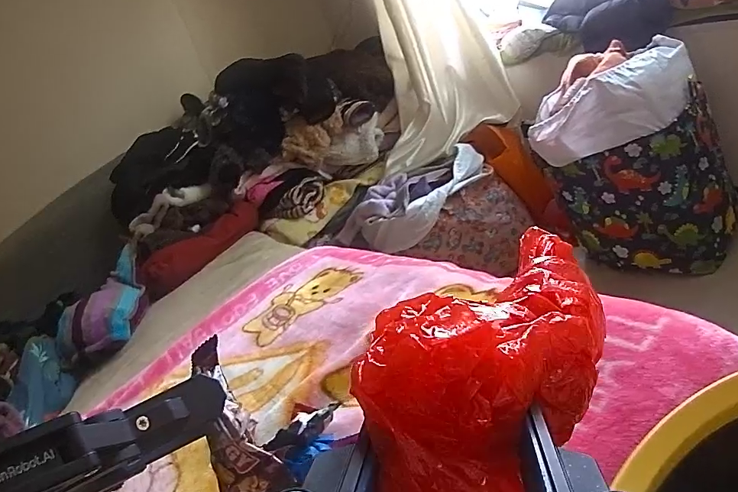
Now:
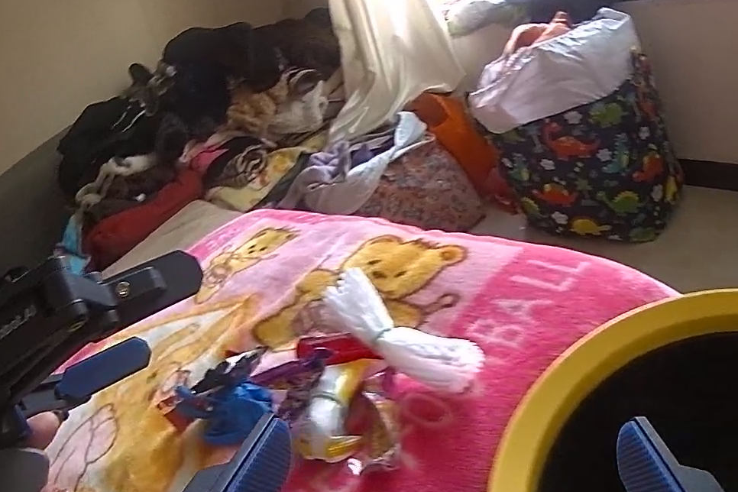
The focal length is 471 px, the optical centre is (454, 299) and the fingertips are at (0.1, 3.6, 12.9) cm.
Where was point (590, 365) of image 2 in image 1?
[682, 436]
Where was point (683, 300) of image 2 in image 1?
out of view
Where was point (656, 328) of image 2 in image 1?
out of view
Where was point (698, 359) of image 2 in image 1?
out of view
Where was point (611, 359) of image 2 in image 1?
[702, 428]
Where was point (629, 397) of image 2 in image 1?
[714, 466]
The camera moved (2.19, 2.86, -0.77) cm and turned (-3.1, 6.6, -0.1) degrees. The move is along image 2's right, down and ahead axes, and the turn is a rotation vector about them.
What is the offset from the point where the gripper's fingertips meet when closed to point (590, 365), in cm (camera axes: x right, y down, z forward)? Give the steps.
Match in image 1: (682, 436)
Lens distortion: too large to triangulate
Depth by eye ≈ 26.9 cm
Right of the camera ≈ 8.0 cm
Down from the camera ≈ 3.9 cm
From the fingertips = (right, down, depth) − fingertips = (8.0, 3.9, 26.9) − (0.1, 3.6, 12.9) = (7.9, 0.3, 14.0) cm
Between the fingers? no
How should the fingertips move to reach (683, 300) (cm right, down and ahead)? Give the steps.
Match in image 1: out of view, so can't triangulate
Depth by eye ≈ 28.2 cm
Right of the camera ≈ 15.0 cm
Down from the camera ≈ 0.1 cm
From the fingertips = (right, down, depth) − fingertips = (15.0, 0.1, 28.2) − (0.1, 3.6, 12.9) = (14.9, -3.5, 15.3) cm
Between the fingers? no
